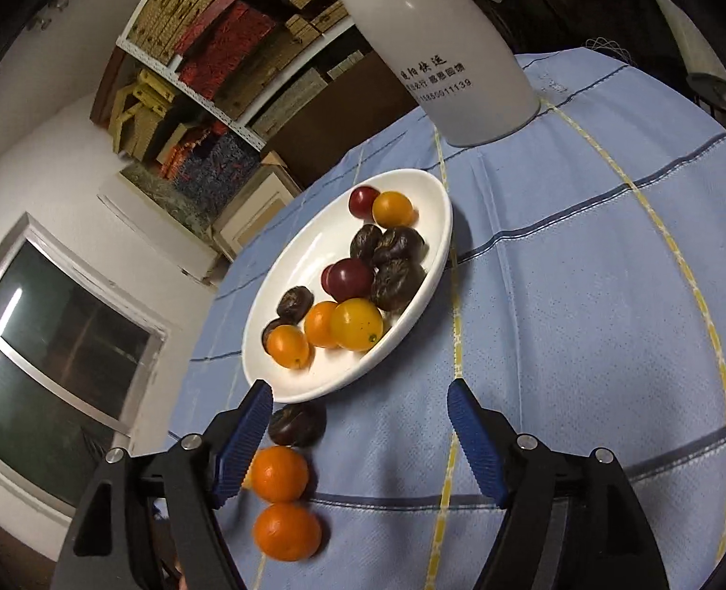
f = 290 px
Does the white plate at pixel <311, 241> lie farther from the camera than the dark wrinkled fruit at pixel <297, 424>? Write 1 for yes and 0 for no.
1
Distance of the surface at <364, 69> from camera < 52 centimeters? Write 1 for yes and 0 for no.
0
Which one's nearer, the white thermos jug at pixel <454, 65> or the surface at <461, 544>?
The surface at <461, 544>.
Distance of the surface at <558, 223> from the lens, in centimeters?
Approximately 16.3 centimeters.
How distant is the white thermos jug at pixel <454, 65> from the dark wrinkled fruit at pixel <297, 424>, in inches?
Approximately 13.5 inches.
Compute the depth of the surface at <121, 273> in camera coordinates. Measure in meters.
Approximately 1.077 meters.
